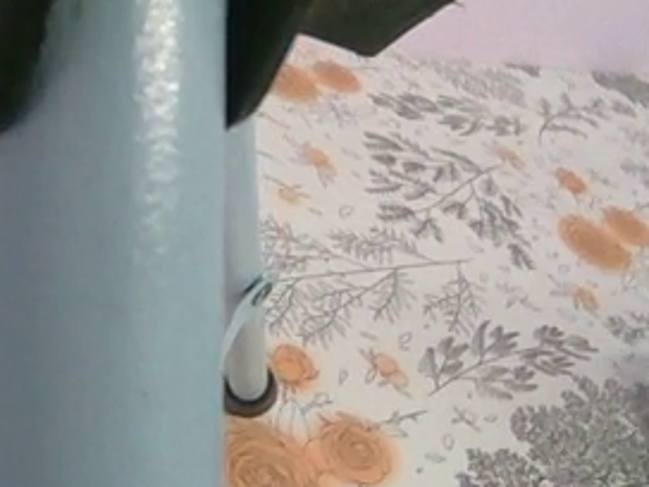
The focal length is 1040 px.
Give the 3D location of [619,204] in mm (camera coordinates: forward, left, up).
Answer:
(626, -158, 23)

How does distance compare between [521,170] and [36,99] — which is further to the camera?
[521,170]

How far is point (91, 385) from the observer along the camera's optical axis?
51mm

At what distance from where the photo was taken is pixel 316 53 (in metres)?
0.603

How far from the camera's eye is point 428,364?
0.443 m

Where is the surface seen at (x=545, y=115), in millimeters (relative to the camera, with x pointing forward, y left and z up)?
(673, -129, 79)

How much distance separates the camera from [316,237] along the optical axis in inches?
18.61

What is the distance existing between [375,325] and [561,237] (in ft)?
0.529

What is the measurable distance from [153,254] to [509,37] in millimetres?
668

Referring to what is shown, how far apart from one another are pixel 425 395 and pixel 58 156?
1.282ft

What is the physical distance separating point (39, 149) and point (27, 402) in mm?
13

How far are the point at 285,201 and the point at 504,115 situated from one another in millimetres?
212

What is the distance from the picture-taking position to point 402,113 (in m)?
0.596

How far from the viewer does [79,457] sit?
0.051m

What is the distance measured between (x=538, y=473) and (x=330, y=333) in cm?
9.2

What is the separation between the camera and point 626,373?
19.89 inches

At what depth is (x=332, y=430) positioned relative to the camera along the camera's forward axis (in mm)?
390

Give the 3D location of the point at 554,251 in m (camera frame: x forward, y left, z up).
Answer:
(0.556, -0.110, -0.003)

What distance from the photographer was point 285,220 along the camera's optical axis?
473mm
